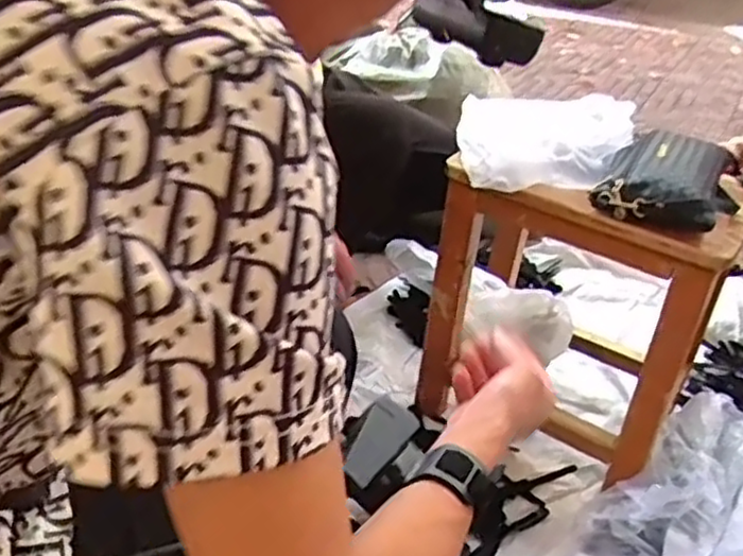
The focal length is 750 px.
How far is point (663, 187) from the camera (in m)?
0.813
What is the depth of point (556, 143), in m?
0.848
